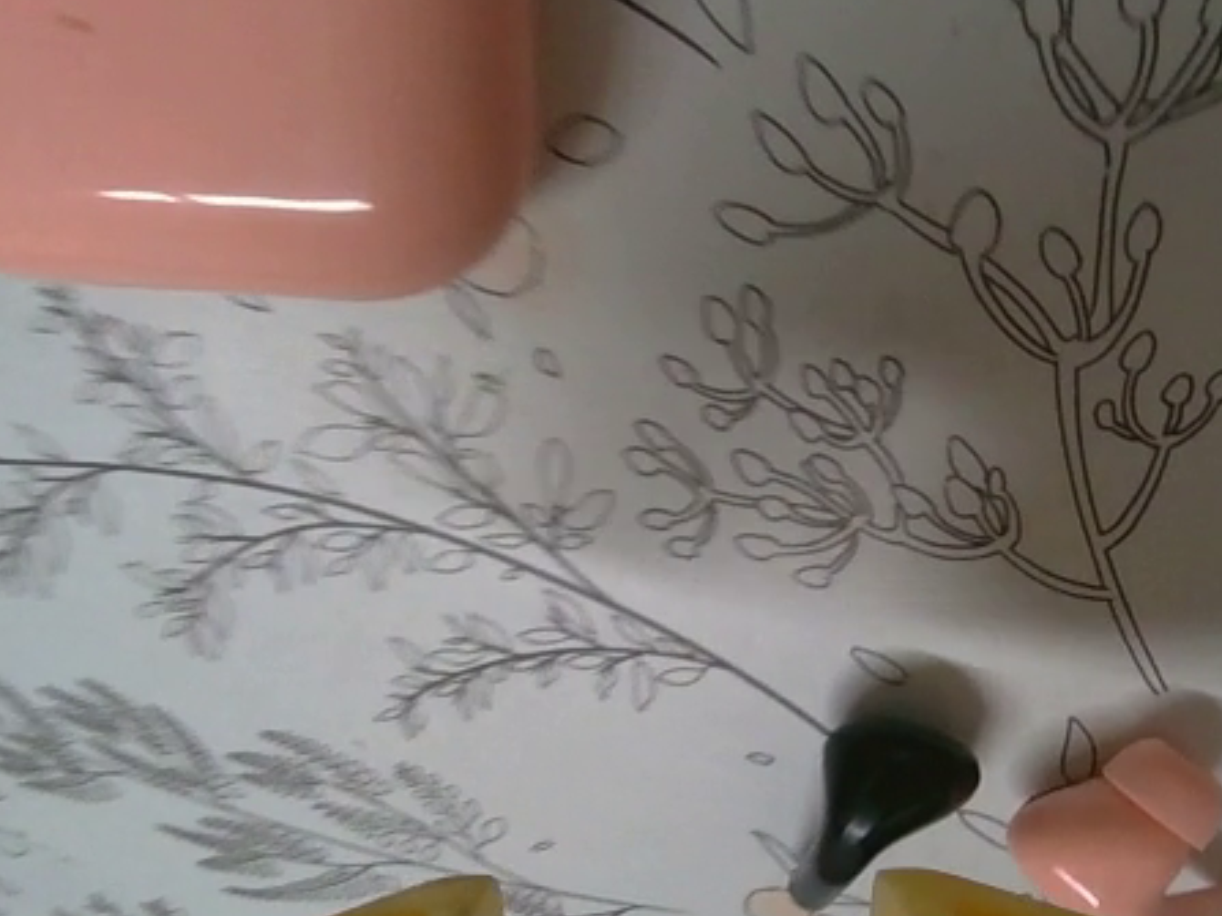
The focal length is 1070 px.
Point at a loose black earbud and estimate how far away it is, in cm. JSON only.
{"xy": [887, 788], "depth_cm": 11.3}
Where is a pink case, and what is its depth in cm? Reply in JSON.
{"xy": [176, 66], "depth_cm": 7.6}
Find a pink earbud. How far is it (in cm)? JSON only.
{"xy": [1124, 849], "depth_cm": 11.3}
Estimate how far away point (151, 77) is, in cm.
7.7
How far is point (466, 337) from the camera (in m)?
0.106
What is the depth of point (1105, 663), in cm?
11.1
